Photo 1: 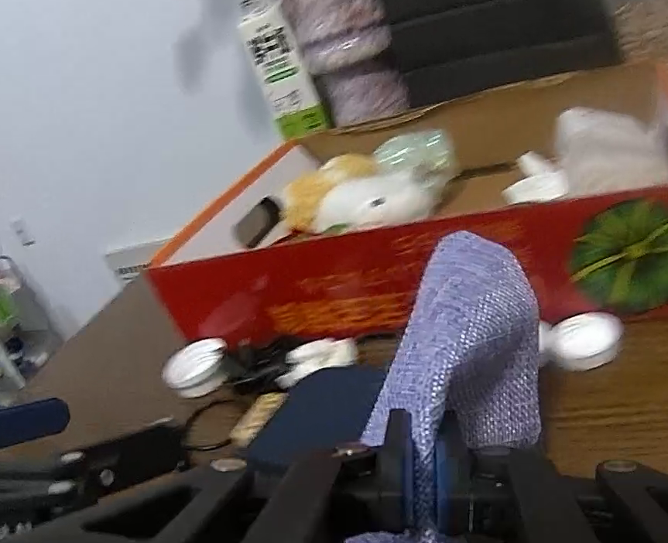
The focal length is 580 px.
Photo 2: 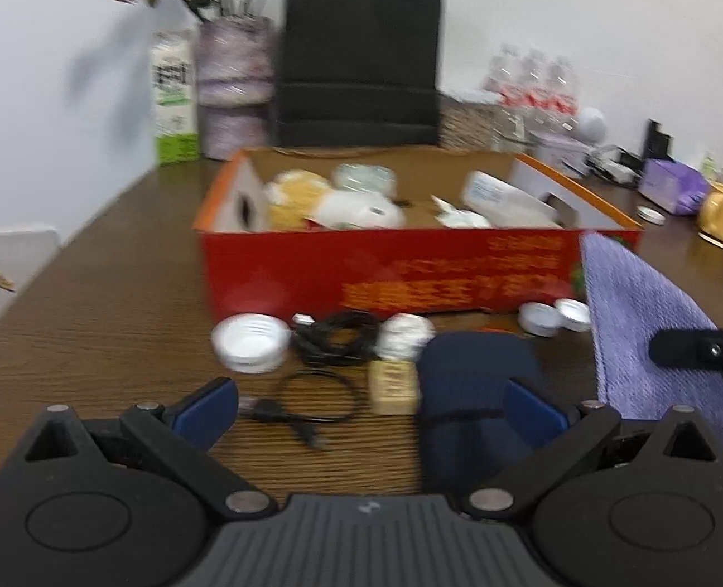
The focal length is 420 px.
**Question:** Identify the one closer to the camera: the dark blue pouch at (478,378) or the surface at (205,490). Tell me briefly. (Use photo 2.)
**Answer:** Going with the surface at (205,490).

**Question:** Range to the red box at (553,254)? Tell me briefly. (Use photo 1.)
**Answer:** Estimated at 0.241 m.

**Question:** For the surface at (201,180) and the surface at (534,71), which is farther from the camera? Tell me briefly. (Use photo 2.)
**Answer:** The surface at (534,71), I'd say.

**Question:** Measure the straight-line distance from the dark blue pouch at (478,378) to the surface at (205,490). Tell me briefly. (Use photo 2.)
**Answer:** Roughly 0.168 m.

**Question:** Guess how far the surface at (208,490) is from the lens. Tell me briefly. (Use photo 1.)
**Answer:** 0.082 m, roughly.

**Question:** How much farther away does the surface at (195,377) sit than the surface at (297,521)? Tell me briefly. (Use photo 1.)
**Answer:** Looks like 0.264 m.

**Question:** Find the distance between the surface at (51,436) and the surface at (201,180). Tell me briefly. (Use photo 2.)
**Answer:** My estimate is 0.549 m.

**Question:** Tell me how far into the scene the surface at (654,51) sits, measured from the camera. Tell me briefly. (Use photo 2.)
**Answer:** Looks like 0.651 m.

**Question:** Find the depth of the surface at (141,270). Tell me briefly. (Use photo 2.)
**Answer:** Around 0.336 m.

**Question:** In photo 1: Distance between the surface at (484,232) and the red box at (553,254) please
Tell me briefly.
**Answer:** Best guess: 0.033 m.

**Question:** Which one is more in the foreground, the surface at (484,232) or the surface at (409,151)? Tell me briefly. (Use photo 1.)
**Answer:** The surface at (484,232) is nearer the lens.

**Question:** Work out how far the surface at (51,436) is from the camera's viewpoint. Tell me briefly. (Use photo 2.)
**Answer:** Roughly 0.073 m from the viewpoint.

